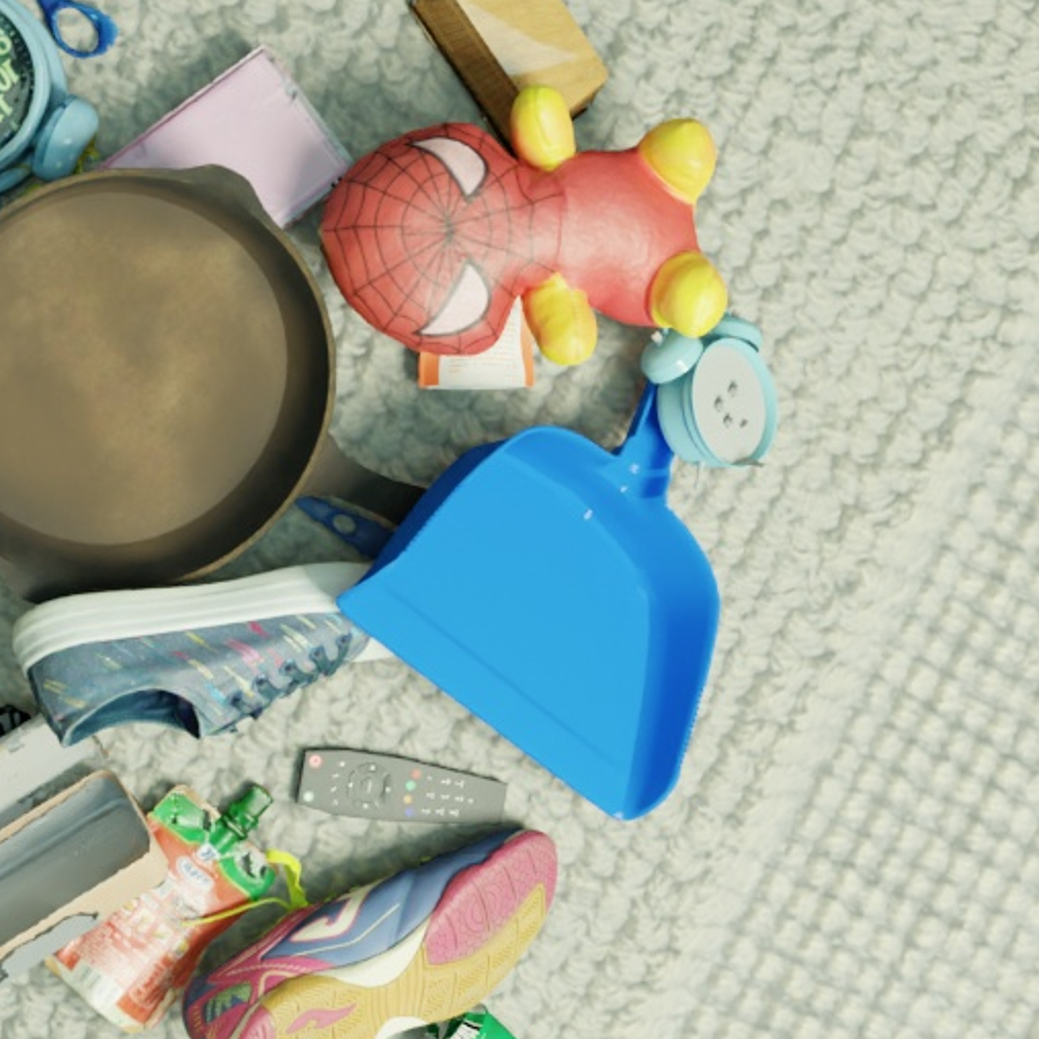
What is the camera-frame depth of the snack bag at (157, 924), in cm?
106.8
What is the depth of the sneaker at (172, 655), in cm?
101.8
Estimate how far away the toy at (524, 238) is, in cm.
101.1
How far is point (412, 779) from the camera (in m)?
1.10
